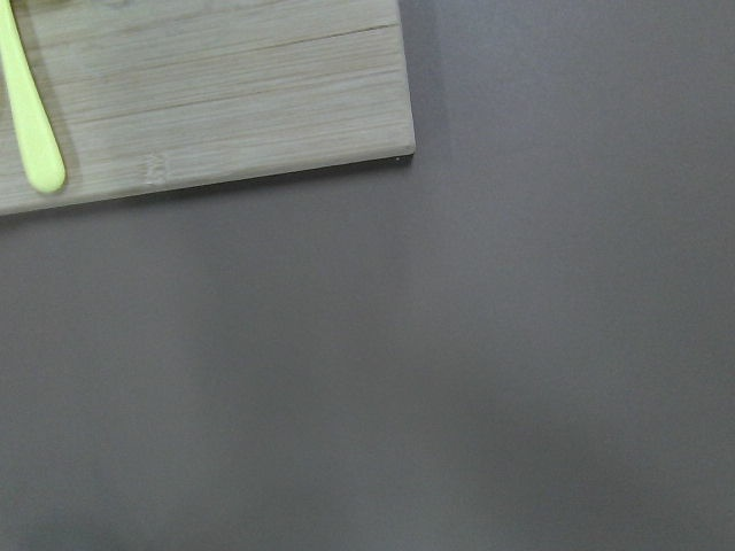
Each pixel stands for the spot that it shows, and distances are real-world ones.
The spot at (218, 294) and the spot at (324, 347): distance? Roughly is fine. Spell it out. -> sixty-nine millimetres
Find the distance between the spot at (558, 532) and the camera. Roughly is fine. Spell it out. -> three hundred millimetres
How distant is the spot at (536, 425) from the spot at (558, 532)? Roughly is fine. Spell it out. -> sixty-four millimetres
